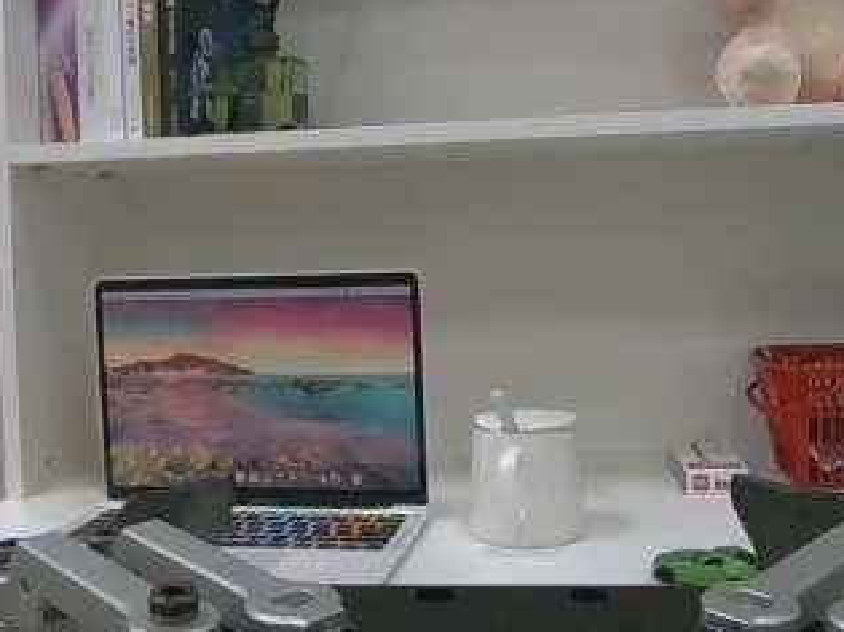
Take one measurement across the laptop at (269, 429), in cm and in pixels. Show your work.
Physical span ≈ 29.6 cm
Opposite edges: (102, 434), (421, 426)
Apparent span = sqrt((421 - 102)^2 + (434 - 426)^2) = 319 px
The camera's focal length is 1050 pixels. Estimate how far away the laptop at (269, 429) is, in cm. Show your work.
Distance = focal length * physical span / apparent span = 1050 * 29.6 / 319 = 97.4 cm
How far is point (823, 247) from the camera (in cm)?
111.3
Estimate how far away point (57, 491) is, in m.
1.05
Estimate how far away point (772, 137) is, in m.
1.00
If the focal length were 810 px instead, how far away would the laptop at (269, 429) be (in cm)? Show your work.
Distance = focal length * physical span / apparent span = 810 * 29.6 / 319 = 75.2 cm
